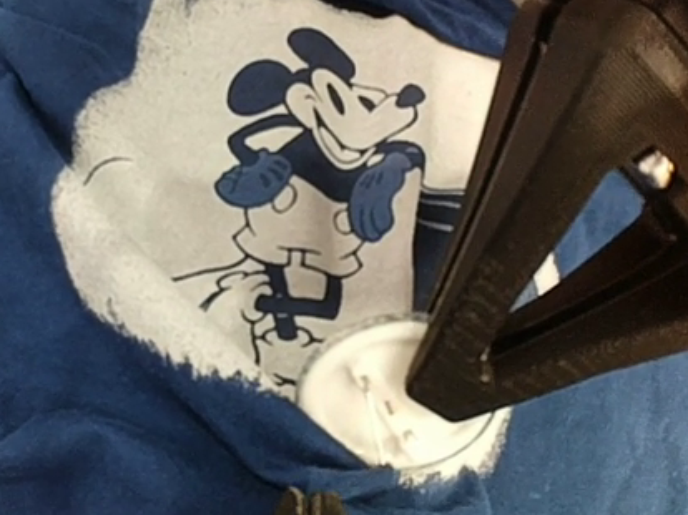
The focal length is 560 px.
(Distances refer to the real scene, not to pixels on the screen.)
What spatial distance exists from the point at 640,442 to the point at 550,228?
13.2 cm

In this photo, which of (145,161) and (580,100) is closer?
(580,100)

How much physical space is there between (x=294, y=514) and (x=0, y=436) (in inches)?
3.75

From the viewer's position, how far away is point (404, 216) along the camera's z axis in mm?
172

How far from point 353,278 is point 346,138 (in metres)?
0.053

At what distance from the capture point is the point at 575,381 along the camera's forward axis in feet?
0.326

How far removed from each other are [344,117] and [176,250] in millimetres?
76

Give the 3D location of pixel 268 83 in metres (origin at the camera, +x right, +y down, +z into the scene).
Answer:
(-0.027, -0.062, 0.191)

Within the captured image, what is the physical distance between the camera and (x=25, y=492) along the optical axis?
0.123 metres

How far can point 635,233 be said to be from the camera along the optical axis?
0.109 m

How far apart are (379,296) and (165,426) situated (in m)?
0.070

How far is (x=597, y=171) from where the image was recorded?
70 mm

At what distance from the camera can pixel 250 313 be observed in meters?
0.152

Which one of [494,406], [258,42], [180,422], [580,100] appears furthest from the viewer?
[258,42]

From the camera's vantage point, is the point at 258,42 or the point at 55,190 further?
the point at 258,42

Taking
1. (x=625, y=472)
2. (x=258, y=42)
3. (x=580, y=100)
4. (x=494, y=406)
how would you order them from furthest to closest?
(x=258, y=42) → (x=625, y=472) → (x=494, y=406) → (x=580, y=100)

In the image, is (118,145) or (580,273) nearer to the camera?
(580,273)

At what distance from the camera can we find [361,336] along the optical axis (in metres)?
0.108

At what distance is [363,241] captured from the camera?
6.56 inches

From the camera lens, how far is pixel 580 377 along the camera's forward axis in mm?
99

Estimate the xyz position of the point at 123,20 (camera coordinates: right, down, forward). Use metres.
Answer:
(-0.084, -0.091, 0.190)

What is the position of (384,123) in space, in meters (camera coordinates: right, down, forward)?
(0.015, -0.047, 0.195)

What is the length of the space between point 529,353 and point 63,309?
0.123 m
